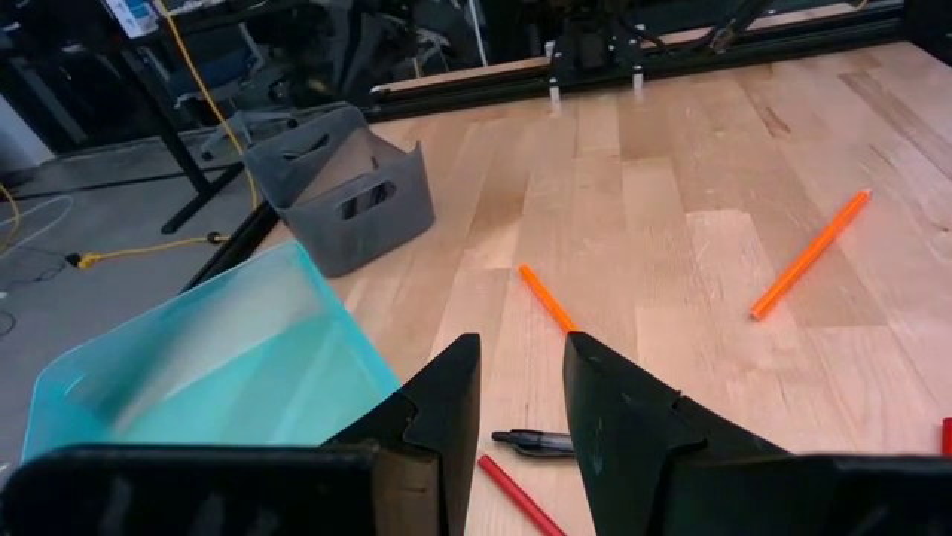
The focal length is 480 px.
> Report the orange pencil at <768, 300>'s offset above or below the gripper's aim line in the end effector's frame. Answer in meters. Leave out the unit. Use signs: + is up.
-0.065
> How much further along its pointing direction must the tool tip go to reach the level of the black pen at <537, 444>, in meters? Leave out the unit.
0.122
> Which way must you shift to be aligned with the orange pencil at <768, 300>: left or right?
right
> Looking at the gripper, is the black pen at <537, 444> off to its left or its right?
right
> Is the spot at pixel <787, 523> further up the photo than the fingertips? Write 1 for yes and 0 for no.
0
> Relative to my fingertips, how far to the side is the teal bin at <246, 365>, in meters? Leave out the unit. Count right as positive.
-0.198
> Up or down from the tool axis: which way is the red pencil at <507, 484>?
down
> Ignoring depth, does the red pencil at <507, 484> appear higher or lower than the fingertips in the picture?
lower
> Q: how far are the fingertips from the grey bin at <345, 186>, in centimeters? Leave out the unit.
33.3
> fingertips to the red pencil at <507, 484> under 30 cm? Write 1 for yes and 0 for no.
1
